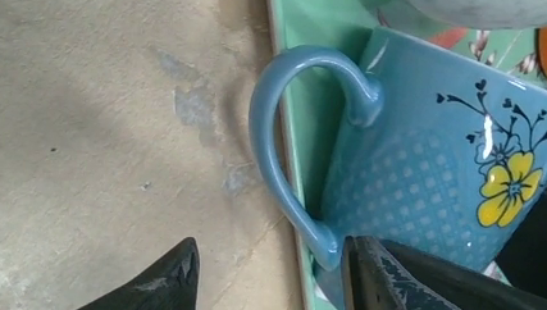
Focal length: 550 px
Please compare the surface at (162, 240) and the surface at (13, 182) and say which is nearer to the camera. Return JSON.
Answer: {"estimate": "surface at (13, 182)"}
Please compare the surface at (246, 227) and the surface at (468, 13) and say which is nearer to the camera. Return JSON.
Answer: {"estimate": "surface at (468, 13)"}
How far back from the lens is the surface at (378, 86) (cm)? Return JSON.
Answer: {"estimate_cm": 18.7}
From this vantage point, how far off is the surface at (205, 227) (cm)? Return JSON.
Answer: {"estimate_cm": 20.9}
